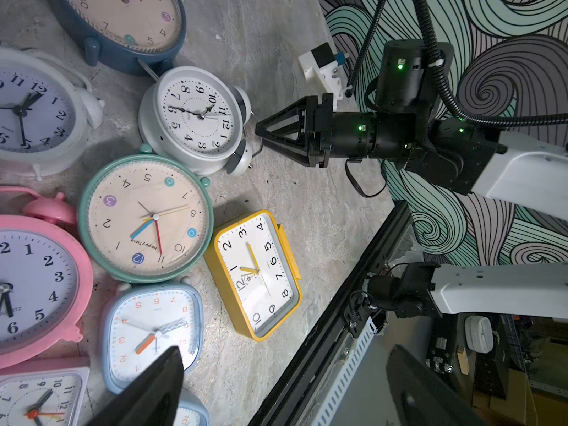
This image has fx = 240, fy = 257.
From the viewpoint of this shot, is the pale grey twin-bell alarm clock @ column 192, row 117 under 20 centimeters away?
No

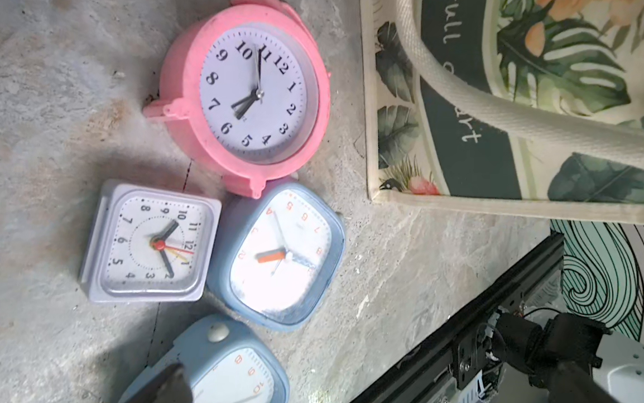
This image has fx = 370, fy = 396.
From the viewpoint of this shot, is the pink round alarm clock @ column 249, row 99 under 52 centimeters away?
Yes

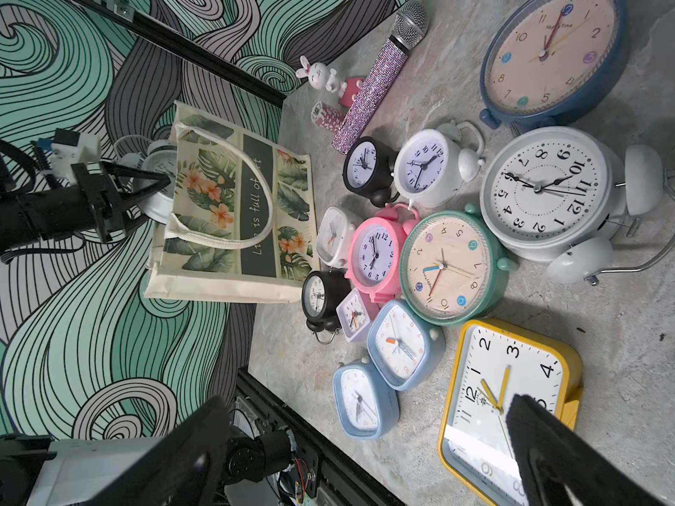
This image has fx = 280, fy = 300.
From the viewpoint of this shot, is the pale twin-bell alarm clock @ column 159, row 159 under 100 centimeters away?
Yes

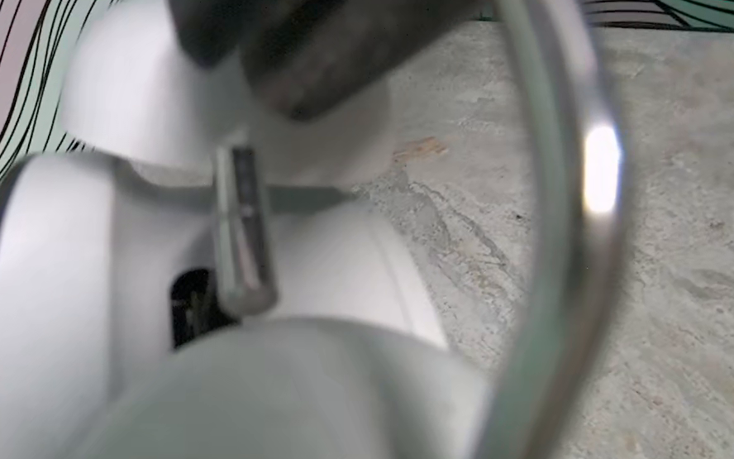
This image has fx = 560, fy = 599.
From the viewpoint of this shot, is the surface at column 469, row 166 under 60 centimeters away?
Yes

